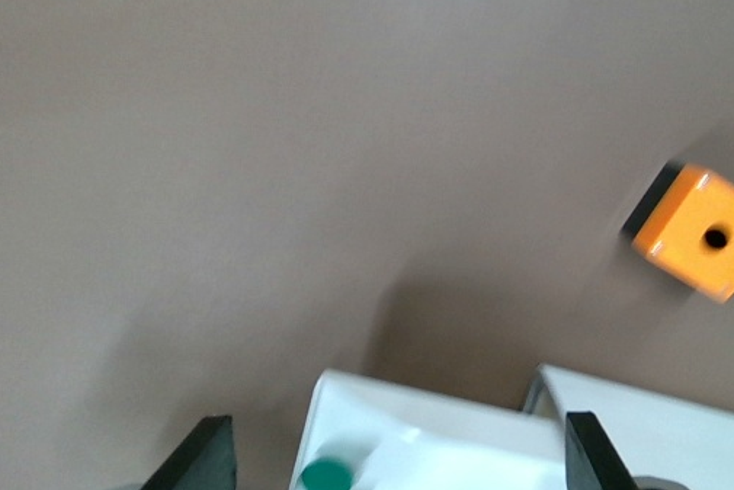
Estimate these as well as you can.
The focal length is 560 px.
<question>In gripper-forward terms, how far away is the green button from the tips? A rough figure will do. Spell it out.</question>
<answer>Nine inches.</answer>
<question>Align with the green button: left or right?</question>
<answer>Left.</answer>
